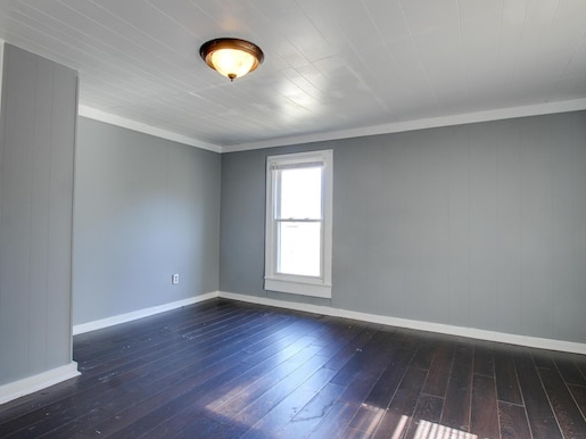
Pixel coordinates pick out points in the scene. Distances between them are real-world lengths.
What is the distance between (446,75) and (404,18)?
0.97 m

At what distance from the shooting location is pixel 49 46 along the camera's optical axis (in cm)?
229

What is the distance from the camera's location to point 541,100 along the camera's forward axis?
3378 millimetres

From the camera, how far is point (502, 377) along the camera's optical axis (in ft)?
9.13

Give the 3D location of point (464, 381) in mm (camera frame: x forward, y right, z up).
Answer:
(2682, 1306, -1239)

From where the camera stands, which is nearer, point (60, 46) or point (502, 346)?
point (60, 46)

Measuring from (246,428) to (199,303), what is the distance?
311 centimetres

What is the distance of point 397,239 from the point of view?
4.13 m

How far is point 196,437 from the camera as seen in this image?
1859 millimetres

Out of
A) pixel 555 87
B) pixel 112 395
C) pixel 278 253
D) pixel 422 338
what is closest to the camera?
pixel 112 395

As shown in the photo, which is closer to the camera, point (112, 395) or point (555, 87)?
point (112, 395)

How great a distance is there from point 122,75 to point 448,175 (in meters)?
3.38

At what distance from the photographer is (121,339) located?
3337 millimetres

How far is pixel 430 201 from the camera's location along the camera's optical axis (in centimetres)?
397

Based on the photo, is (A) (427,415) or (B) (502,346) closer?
(A) (427,415)

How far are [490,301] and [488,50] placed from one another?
8.08 feet

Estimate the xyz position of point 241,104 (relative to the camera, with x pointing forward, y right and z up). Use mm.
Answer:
(3448, -520, 1160)

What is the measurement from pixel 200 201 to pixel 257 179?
901mm

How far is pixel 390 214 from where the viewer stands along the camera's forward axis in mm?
4185

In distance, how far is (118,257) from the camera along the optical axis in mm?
3849

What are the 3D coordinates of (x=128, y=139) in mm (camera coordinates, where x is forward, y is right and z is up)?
(3956, -1942, 941)

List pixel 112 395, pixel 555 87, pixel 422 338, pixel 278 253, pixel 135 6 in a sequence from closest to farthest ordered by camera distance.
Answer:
pixel 135 6 < pixel 112 395 < pixel 555 87 < pixel 422 338 < pixel 278 253

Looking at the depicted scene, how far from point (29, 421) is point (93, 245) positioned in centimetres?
199
